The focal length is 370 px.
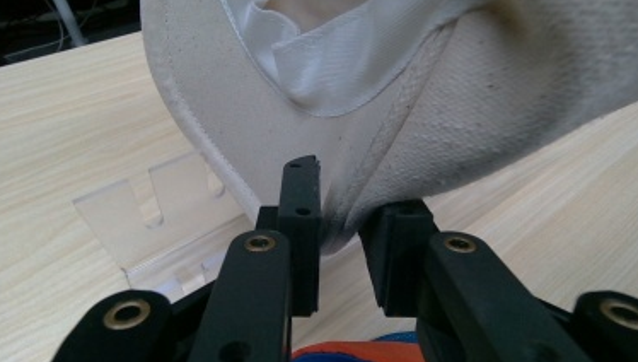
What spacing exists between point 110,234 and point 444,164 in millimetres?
176

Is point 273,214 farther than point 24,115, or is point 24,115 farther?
point 24,115

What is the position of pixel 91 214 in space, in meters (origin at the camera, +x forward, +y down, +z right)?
(0.176, 0.016, -0.110)

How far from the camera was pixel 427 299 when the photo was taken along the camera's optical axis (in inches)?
3.14

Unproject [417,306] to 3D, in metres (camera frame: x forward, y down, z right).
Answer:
(0.085, 0.029, 0.023)

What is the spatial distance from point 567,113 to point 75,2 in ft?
6.272

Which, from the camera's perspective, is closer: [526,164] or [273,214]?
[273,214]

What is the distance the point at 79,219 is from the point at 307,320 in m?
0.165

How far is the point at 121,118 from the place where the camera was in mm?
309

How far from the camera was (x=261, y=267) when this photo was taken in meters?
0.069

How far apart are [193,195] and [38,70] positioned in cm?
27.1

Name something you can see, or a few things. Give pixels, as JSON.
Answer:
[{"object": "clear plastic stand", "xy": [162, 212]}]

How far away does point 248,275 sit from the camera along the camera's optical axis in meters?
0.066

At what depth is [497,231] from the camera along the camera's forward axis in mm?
247

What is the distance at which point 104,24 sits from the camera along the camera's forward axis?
1.595 meters

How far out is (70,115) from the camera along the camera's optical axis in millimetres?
309

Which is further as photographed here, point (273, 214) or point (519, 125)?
point (273, 214)

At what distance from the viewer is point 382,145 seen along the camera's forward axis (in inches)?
3.43
